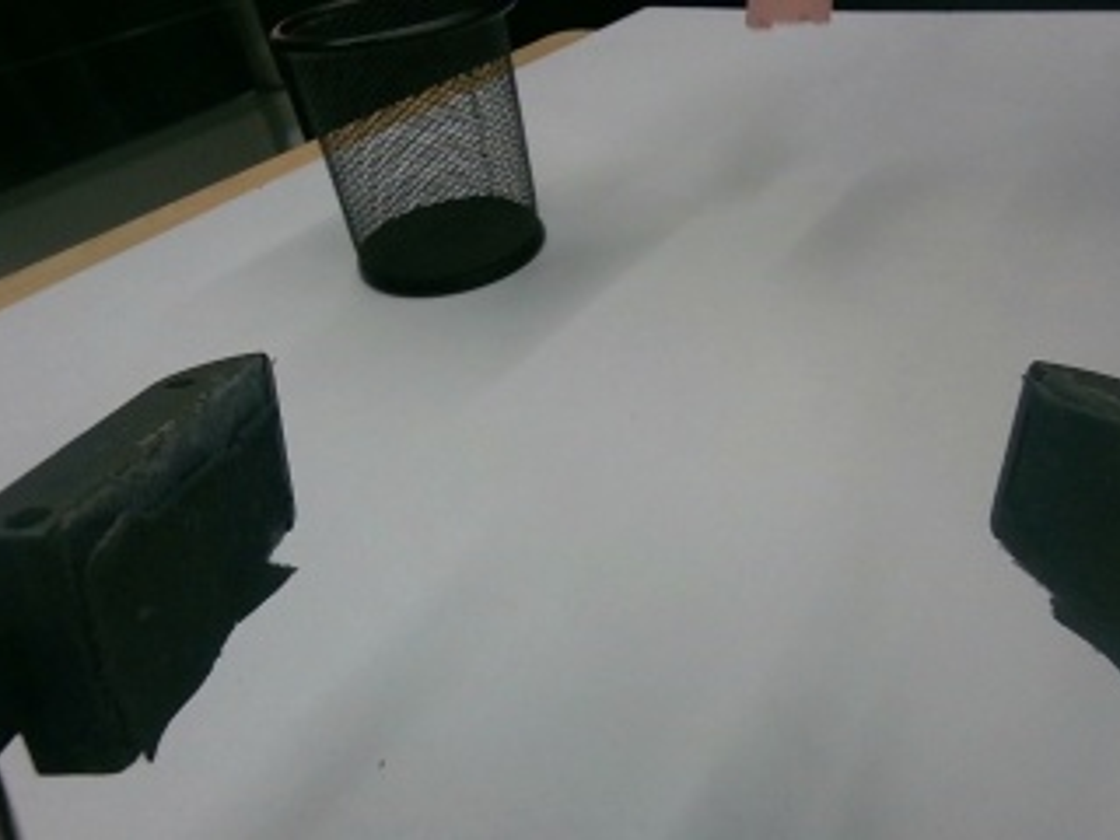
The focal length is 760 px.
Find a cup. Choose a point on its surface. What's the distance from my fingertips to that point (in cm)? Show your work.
Where the fingertips would meet: pixel (656, 433), depth ≈ 11.2 cm
Cup: pixel (418, 148), depth ≈ 28.0 cm
Forward = object depth - fingertip depth = 28.0 - 11.2 = 16.8 cm
Right of the fingertips ≈ -7.3 cm
Down from the fingertips ≈ -10.2 cm
Straight-line distance = sqrt(forward^2 + right^2 + down^2) = sqrt(16.8^2 + (-7.3)^2 + (-10.2)^2) = 21.0 cm
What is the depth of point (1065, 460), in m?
0.08
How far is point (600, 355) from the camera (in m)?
0.26
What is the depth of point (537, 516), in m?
0.21
